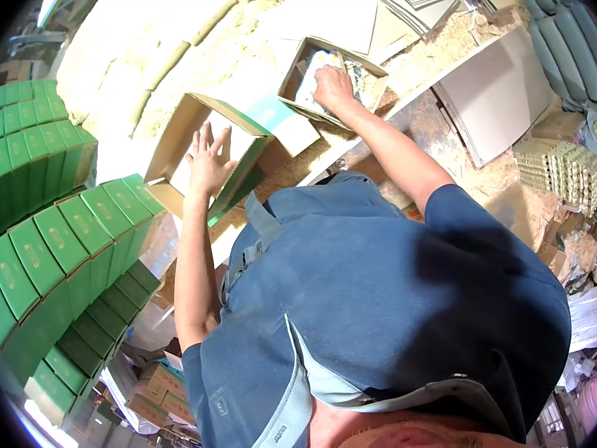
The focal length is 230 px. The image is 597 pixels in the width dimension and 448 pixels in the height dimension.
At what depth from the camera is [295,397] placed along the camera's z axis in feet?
0.392

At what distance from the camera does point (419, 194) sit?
338mm

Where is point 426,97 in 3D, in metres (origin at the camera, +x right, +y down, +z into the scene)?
(0.750, -0.756, 1.052)

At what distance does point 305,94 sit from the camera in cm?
50.5

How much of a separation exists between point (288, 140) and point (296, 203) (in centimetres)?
32.1

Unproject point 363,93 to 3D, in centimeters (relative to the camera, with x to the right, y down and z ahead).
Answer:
(16.2, -33.2, 49.8)

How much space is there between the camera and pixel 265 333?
184mm

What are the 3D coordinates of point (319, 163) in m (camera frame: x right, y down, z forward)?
(0.062, -0.185, 0.680)

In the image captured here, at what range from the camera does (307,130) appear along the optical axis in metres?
0.550

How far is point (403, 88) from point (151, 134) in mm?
775

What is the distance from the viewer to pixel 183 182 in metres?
0.496

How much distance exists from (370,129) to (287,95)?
0.250 m

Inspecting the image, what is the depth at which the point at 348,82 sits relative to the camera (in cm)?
42.0

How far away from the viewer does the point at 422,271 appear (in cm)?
14.7

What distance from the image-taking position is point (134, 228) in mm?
510
